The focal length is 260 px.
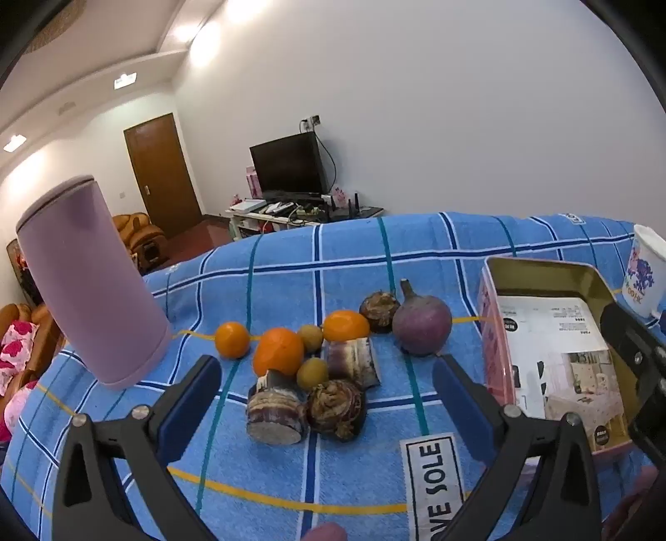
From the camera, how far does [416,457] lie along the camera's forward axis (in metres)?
0.130

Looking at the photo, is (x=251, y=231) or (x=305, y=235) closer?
(x=305, y=235)

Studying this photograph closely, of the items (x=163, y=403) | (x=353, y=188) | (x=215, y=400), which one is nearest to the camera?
(x=163, y=403)

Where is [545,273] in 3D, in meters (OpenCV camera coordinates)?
(0.251, -0.014, 0.211)

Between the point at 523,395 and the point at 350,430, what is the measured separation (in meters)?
0.137

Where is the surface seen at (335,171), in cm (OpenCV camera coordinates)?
(6.4, -76.2, 159.5)

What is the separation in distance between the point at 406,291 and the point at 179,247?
11.887 ft

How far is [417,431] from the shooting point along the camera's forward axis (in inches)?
5.76

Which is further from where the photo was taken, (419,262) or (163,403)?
(419,262)

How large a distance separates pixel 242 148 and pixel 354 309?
8.506 feet

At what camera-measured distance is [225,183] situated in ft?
9.455

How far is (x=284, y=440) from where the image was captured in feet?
0.491

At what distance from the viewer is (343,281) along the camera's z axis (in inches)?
10.72

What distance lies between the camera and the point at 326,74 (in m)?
1.222

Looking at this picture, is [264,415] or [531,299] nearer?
[264,415]

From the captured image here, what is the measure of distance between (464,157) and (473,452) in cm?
133.4

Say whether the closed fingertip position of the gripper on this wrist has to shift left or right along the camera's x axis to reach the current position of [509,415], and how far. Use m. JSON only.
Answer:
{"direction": "right", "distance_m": 0.060}

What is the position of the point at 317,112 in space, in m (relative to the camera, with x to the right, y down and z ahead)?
(-0.057, -1.177, 1.457)

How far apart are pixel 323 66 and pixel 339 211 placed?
1014 millimetres

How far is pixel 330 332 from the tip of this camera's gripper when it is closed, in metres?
0.084

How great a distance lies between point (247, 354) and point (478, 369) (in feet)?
0.703

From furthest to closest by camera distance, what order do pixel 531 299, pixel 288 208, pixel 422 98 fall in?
pixel 288 208
pixel 422 98
pixel 531 299

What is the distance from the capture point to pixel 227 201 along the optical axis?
3078mm

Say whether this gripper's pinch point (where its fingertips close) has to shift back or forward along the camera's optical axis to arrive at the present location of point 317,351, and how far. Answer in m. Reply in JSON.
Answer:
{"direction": "forward", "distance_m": 0.096}

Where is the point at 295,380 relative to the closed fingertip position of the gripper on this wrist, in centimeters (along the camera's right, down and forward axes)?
(-2.3, 3.9, 5.8)

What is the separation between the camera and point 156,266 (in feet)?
8.664

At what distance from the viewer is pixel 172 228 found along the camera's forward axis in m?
3.600
